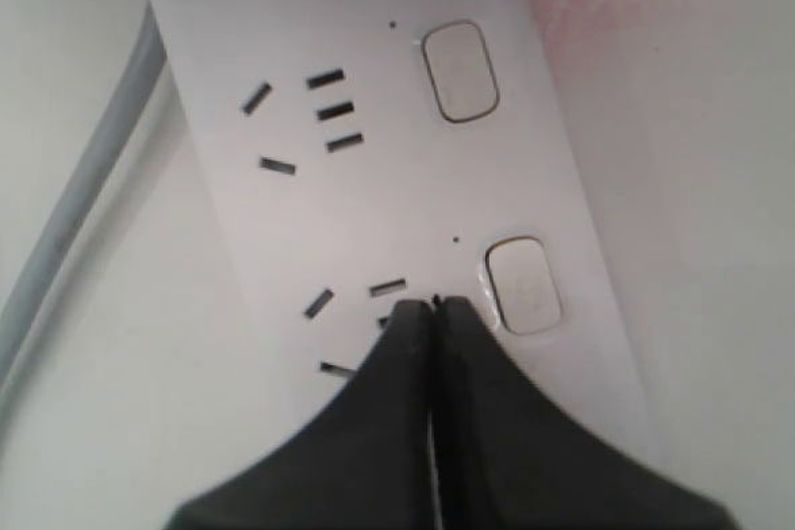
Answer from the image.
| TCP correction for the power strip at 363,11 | Left by 1.3 cm, then up by 6.2 cm. |
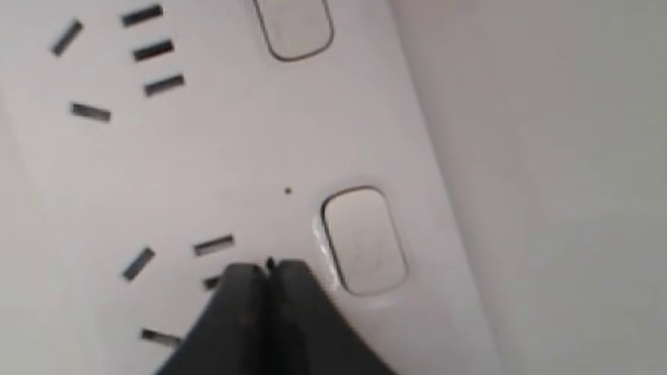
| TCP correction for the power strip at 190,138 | Left by 1.3 cm, then up by 3.2 cm. |
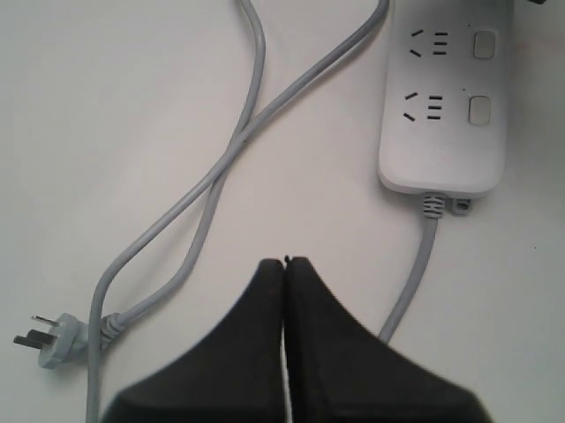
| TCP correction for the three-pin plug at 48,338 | Left by 15.5 cm, then down by 12.1 cm. |
